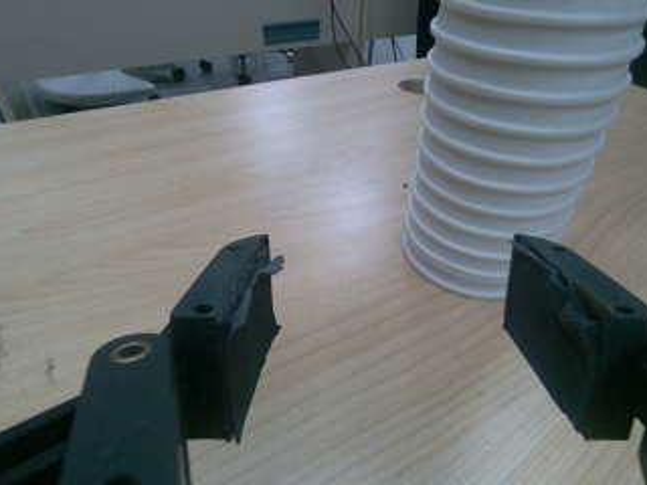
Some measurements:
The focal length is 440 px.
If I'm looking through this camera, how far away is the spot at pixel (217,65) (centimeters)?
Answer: Around 223.6 centimeters.
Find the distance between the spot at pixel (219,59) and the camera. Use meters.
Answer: Around 2.298 meters.
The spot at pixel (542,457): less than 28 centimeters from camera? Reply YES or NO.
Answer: YES.
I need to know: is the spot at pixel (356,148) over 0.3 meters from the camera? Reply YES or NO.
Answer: YES.
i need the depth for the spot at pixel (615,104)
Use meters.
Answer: Around 0.178 meters.
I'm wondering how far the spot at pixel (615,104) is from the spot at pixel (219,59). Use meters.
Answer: Around 2.393 meters.
